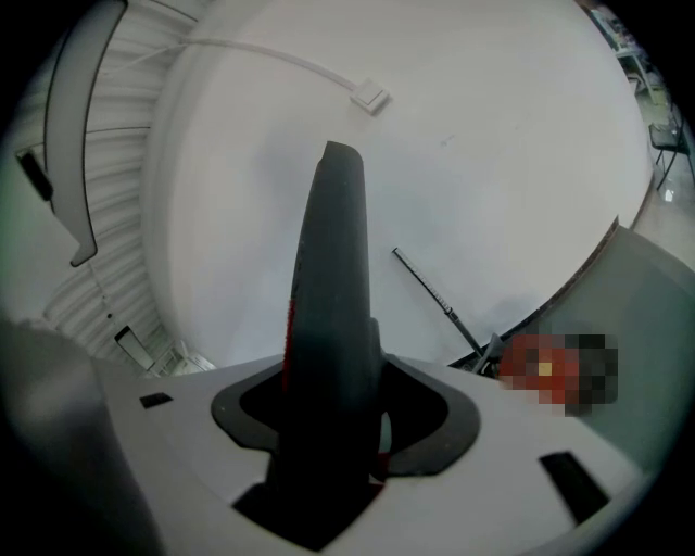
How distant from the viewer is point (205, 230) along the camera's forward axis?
27.47 inches

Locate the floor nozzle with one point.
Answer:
(331, 282)

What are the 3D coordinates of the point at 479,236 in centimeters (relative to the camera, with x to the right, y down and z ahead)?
(49.5, -14.8, 50.8)

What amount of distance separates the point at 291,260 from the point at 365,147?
0.522 meters

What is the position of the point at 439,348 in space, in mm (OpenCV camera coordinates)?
(530, 418, 828)

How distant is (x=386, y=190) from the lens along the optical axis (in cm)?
50.2

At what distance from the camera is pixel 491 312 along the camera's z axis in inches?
25.90

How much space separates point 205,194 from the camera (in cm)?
59.5

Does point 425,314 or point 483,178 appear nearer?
point 483,178

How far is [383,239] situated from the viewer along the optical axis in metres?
0.588

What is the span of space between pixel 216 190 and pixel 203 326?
1357 mm

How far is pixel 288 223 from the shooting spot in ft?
2.010

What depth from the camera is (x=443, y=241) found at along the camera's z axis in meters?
0.547

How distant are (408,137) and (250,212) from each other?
66.0 centimetres

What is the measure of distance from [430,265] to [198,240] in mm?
1203

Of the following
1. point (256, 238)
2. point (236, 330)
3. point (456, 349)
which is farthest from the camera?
point (236, 330)

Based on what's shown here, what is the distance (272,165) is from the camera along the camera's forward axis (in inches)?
19.98

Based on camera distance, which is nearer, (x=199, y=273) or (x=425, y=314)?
(x=425, y=314)
